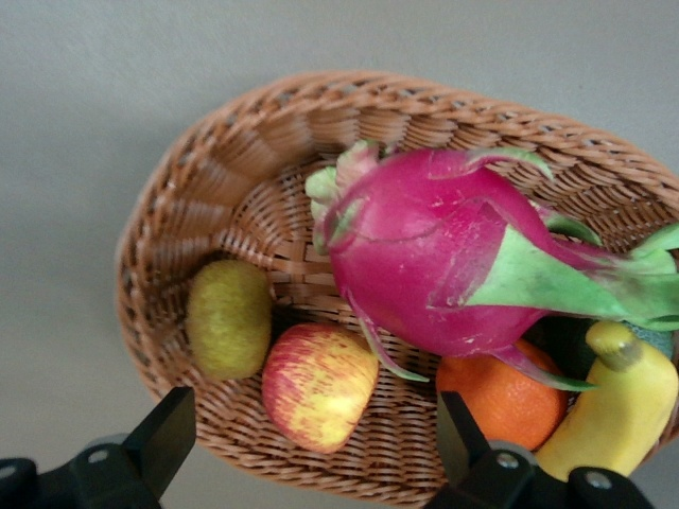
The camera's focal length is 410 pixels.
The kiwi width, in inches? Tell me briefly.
The kiwi has a width of 1.8 inches.

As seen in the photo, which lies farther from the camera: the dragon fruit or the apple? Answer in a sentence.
Comparing how far the dragon fruit and the apple are from the camera, the farther is the apple.

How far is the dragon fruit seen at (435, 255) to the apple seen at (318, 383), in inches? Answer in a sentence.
As the crow flies, the dragon fruit to the apple is 3.8 inches.

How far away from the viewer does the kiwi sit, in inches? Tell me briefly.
The depth at the kiwi is 8.3 inches.

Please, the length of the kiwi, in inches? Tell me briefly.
The length of the kiwi is about 2.5 inches.

